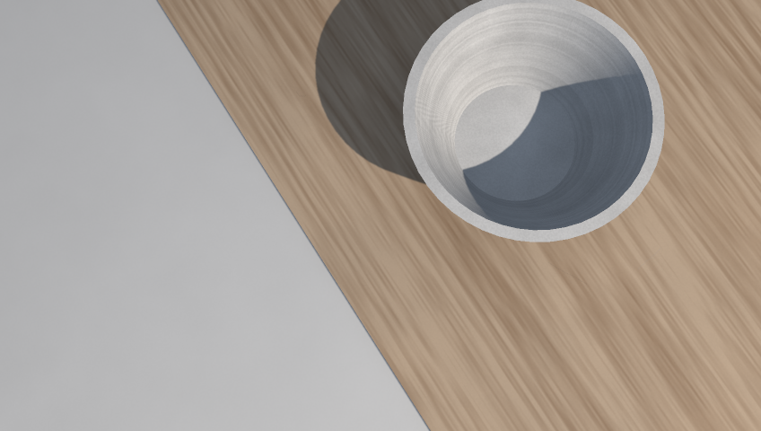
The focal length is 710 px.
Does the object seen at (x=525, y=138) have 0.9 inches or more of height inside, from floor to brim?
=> yes
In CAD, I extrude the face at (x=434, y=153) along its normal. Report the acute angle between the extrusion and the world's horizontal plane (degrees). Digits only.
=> 26
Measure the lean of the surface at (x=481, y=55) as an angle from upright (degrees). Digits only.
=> 26
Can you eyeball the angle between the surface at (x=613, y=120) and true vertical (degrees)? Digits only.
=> 26
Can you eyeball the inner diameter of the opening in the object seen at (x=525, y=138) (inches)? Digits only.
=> 3.7
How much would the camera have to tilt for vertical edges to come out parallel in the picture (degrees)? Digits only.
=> 79
